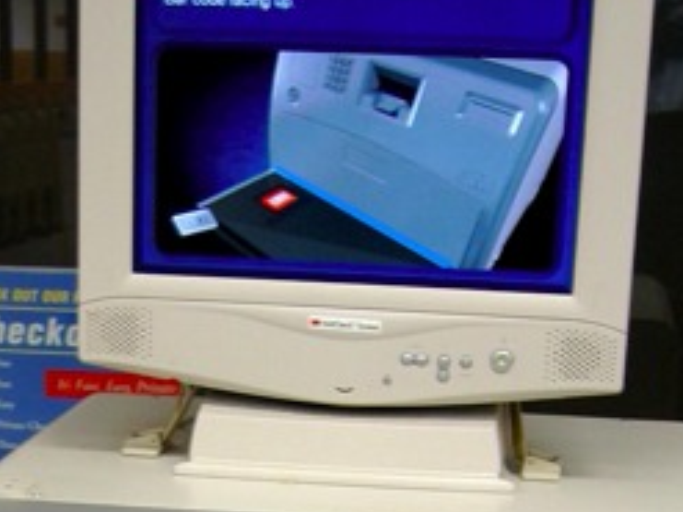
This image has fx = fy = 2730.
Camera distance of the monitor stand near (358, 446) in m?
1.80 m
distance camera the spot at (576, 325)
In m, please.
1.77 m
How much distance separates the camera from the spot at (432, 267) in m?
1.78 m
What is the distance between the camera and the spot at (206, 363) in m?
1.80 m
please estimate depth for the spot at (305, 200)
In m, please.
1.78 m
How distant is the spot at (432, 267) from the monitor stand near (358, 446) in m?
0.13 m
